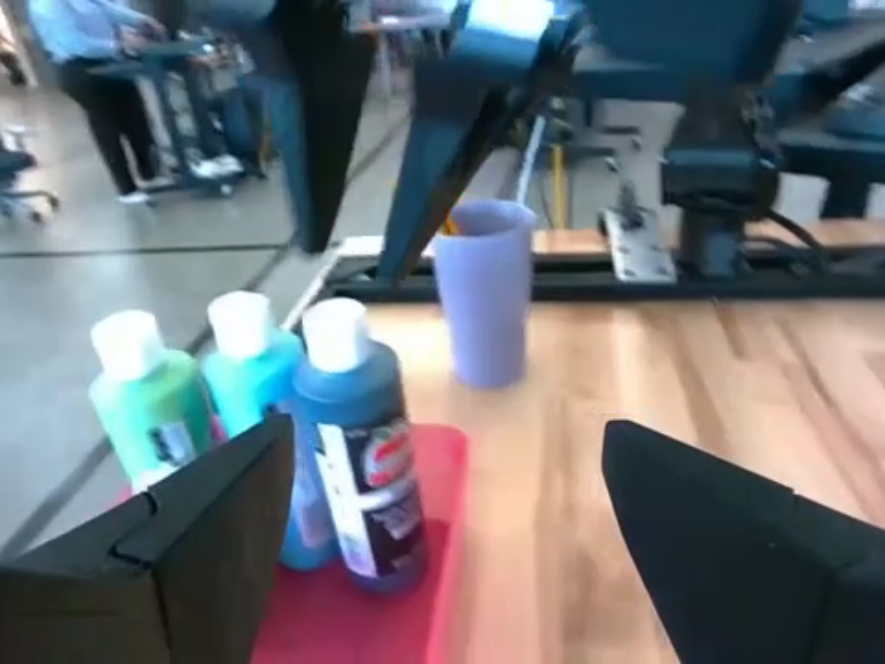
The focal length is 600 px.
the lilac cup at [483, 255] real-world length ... 5.7 inches
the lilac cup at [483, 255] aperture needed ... 2.7 inches
